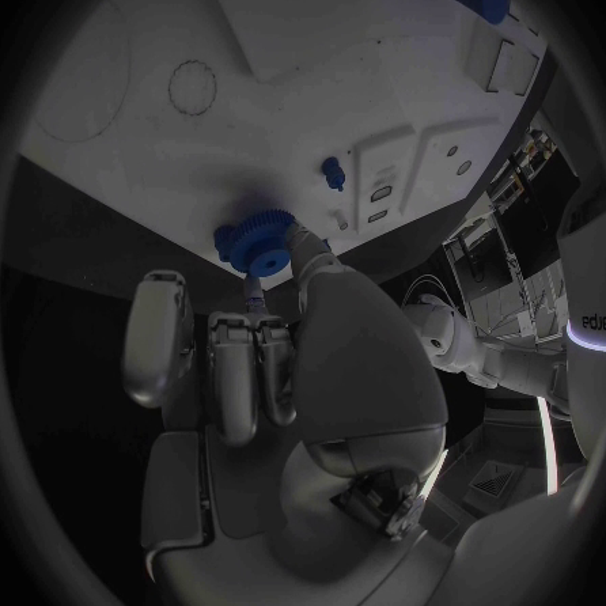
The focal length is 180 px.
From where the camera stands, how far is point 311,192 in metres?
0.145

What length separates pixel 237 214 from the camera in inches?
5.36

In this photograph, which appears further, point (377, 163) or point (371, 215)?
point (371, 215)

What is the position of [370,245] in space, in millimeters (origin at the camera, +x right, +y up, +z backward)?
(115, 78, -294)

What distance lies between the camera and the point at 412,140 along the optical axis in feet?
0.350

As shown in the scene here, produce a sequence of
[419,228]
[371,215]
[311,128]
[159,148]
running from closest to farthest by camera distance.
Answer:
[159,148]
[311,128]
[371,215]
[419,228]

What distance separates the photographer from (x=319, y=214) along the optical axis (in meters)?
0.176

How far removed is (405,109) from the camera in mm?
89

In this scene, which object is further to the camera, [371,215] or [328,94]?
[371,215]

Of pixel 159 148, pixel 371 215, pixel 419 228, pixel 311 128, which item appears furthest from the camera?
pixel 419 228

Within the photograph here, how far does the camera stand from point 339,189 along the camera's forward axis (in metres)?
0.121

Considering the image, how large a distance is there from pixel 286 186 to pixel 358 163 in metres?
0.059

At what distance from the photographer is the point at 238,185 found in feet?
0.369

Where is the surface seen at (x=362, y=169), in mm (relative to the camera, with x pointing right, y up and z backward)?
(47, 84, -125)

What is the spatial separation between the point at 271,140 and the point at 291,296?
311mm

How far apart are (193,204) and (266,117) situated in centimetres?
7.1

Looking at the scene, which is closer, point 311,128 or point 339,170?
point 311,128

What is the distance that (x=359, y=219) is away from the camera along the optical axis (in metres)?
0.192

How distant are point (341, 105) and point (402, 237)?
11.05 inches

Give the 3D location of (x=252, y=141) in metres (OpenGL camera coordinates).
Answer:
(-0.030, 0.076, -0.089)

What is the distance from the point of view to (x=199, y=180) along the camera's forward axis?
3.74 inches

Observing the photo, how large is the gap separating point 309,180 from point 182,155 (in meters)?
0.092

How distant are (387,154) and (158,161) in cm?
15.8
